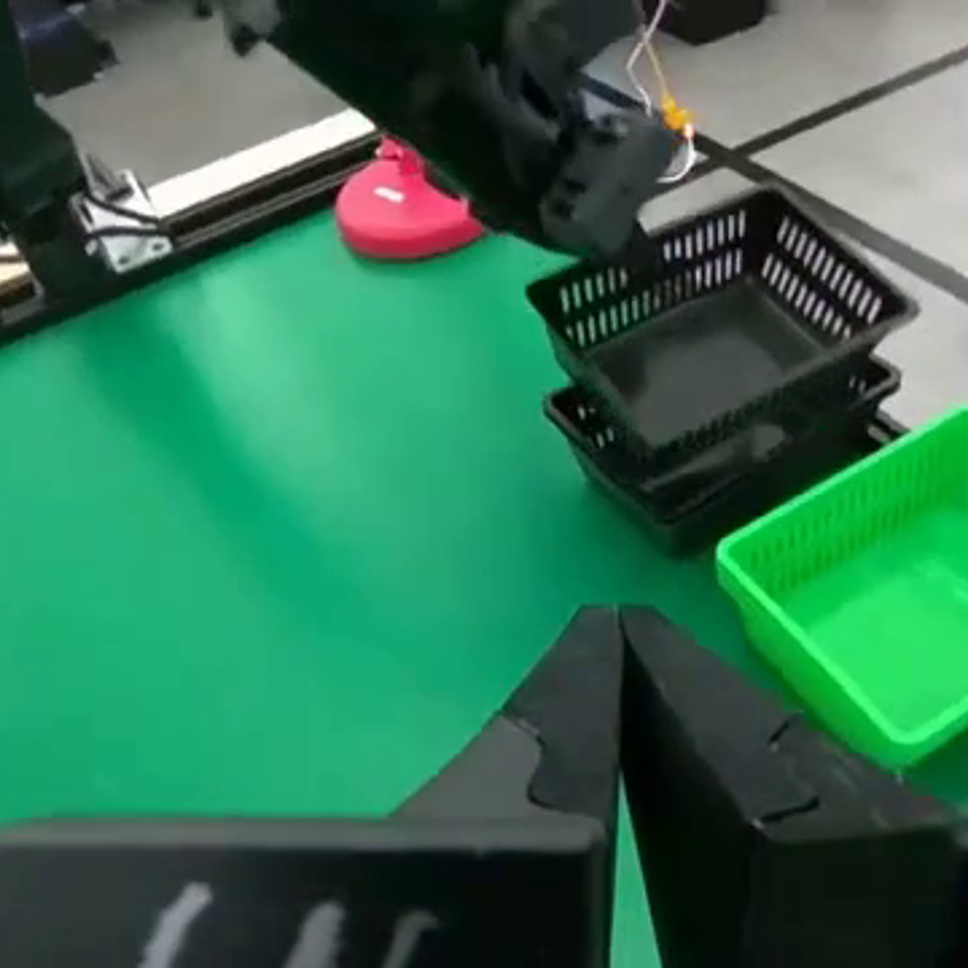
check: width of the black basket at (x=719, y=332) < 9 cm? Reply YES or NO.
NO

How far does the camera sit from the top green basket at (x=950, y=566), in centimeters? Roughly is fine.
42 cm

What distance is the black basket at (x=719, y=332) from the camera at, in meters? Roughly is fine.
0.47 m

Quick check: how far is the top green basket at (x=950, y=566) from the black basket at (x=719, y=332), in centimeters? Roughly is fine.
17 cm

